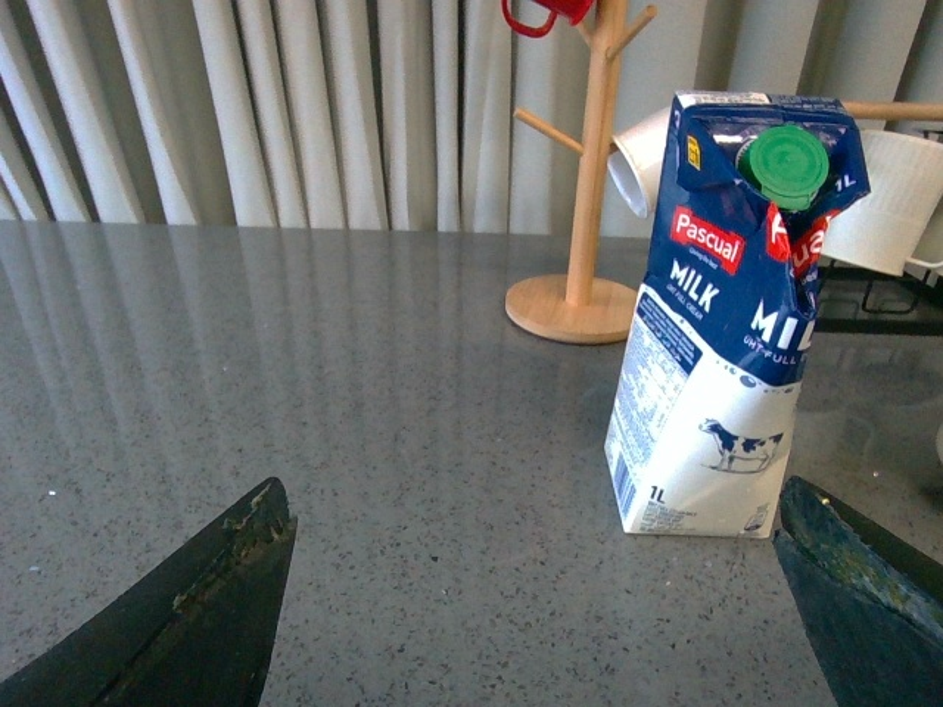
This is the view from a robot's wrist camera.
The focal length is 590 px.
Operator: Are the robot's fingers to the right of the carton seen at (699, 438)?
Robot: No.
Operator: Would the fingertips end up beyond the carton seen at (699, 438) if the gripper moved forward exactly 30 centimeters?
Robot: Yes.
Operator: Relative to the carton seen at (699, 438), how far left/right, up/down and forward/back is the green cap seen at (784, 162), using the camera's directions? A rough figure will do.
Robot: Right by 2 centimeters, up by 11 centimeters and back by 3 centimeters.
